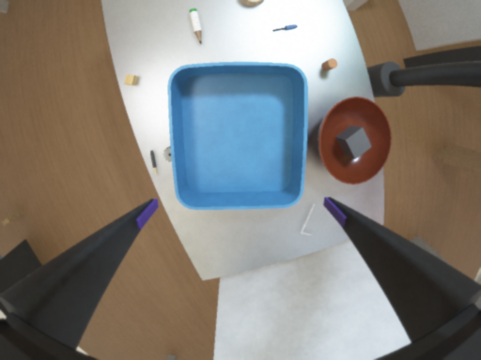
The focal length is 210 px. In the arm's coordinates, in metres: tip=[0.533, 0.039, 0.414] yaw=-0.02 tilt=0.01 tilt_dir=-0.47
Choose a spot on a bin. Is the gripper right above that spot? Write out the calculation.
Bin: at (238, 134)
Spot straight below the gripper: (237, 137)
Error right in the picture ≈ 0.002 m
Error up in the picture ≈ 0.007 m
Picture right, in the arm's axes = (cos(yaw), sin(yaw)) = (cos(-0.02), sin(-0.02)) = (1.000, -0.020)
Picture up, in the arm's axes = (-sin(yaw), cos(yaw)) = (0.020, 1.000)
Move = error right × picture right + error up × picture up = 0.002 × (1.000, -0.020) + 0.007 × (0.020, 1.000) = (0.002, 0.007) m
Target = tip + move = (0.533, 0.039) + (0.002, 0.007) = (0.535, 0.046) m
Length of the move = √(0.002² + 0.007²) = 0.007 m
Lined up (within 0.02 m)? 0.007 < 0.02, so yes
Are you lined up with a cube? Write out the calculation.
Cube: at (353, 142)
Spot straight below the gripper: (237, 137)
Error right in the picture ≈ 0.238 m
Error up in the picture ≈ 0.003 m
Picture right, in the arm's axes = (cos(yaw), sin(yaw)) = (cos(-0.02), sin(-0.02)) = (1.000, -0.020)
Picture up, in the arm's axes = (-sin(yaw), cos(yaw)) = (0.020, 1.000)
Move = error right × picture right + error up × picture up = 0.238 × (1.000, -0.020) + 0.003 × (0.020, 1.000) = (0.238, -0.002) m
Target = tip + move = (0.533, 0.039) + (0.238, -0.002) = (0.771, 0.037) m
Length of the move = √(0.238² + (-0.002)²) = 0.238 m
Lined up (within 0.02 m)? 0.238 ≥ 0.02, so no
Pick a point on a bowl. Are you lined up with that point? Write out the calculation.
Bowl: at (375, 132)
Spot straight below the gripper: (237, 137)
Error right in the picture ≈ 0.317 m
Error up in the picture ≈ 0.024 m
Picture right, in the arm's axes = (cos(yaw), sin(yaw)) = (cos(-0.02), sin(-0.02)) = (1.000, -0.020)
Picture up, in the arm's axes = (-sin(yaw), cos(yaw)) = (0.020, 1.000)
Move = error right × picture right + error up × picture up = 0.317 × (1.000, -0.020) + 0.024 × (0.020, 1.000) = (0.317, 0.018) m
Target = tip + move = (0.533, 0.039) + (0.317, 0.018) = (0.850, 0.057) m
Length of the move = √(0.317² + 0.018²) = 0.318 m
Lined up (within 0.02 m)? 0.318 ≥ 0.02, so no
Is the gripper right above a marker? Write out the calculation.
Marker: at (195, 23)
Spot straight below the gripper: (237, 137)
Error right in the picture ≈ -0.083 m
Error up in the picture ≈ 0.248 m
Picture right, in the arm's axes = (cos(yaw), sin(yaw)) = (cos(-0.02), sin(-0.02)) = (1.000, -0.020)
Picture up, in the arm's axes = (-sin(yaw), cos(yaw)) = (0.020, 1.000)
Move = error right × picture right + error up × picture up = -0.083 × (1.000, -0.020) + 0.248 × (0.020, 1.000) = (-0.078, 0.250) m
Target = tip + move = (0.533, 0.039) + (-0.078, 0.250) = (0.455, 0.289) m
Length of the move = √((-0.078)² + 0.250²) = 0.262 m
Lined up (within 0.02 m)? 0.262 ≥ 0.02, so no
